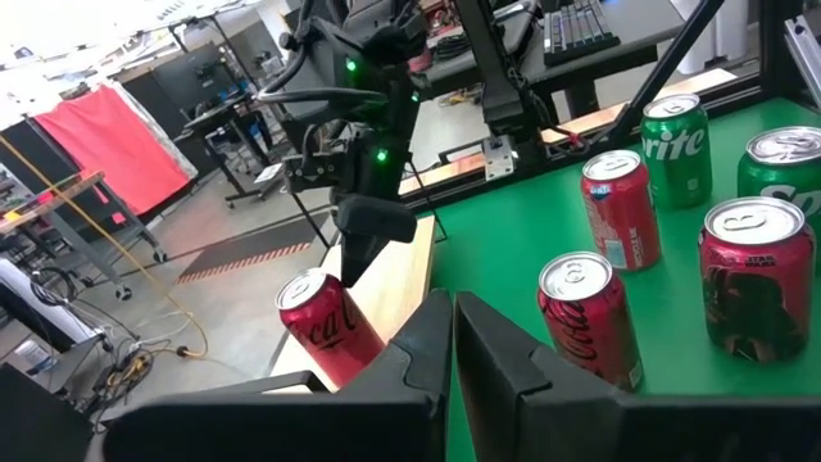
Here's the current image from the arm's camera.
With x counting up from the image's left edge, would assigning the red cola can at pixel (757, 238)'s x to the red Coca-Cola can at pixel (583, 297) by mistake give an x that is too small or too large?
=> too large
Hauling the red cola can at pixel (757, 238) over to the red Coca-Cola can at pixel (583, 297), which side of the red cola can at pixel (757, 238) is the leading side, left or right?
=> left
